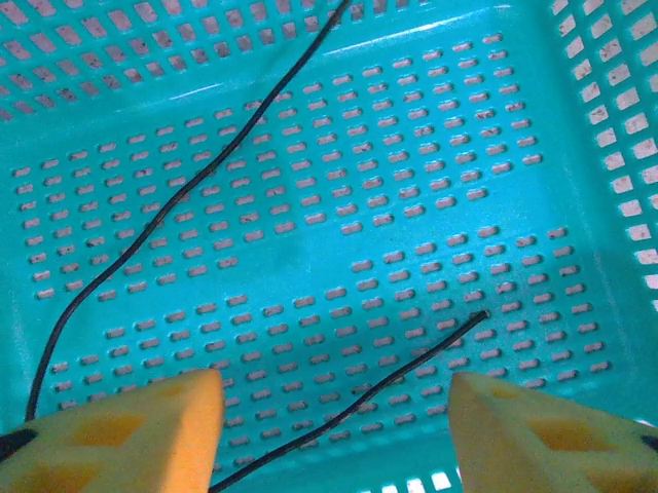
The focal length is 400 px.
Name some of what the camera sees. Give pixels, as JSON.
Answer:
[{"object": "teal mesh basket", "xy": [576, 155]}]

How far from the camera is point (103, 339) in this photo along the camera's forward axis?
188mm

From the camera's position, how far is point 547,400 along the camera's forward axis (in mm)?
74

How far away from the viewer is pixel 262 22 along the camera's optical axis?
0.172 metres

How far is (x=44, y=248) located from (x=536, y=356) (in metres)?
0.238

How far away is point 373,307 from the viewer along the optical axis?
0.184 metres

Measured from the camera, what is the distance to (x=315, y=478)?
0.571ft

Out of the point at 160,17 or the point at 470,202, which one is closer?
the point at 160,17

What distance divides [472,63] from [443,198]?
0.069 metres

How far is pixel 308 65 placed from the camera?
194mm

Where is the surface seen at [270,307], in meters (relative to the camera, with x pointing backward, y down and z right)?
(-0.186, 0.029, -0.027)

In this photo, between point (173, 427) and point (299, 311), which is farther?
point (299, 311)

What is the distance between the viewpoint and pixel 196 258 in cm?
19.0

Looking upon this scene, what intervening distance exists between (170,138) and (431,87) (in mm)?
129

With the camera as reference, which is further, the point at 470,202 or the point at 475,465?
the point at 470,202

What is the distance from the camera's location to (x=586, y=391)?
0.176 meters

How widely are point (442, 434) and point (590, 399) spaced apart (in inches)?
2.67

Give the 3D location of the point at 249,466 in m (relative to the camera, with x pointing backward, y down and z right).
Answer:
(-0.172, 0.096, -0.035)
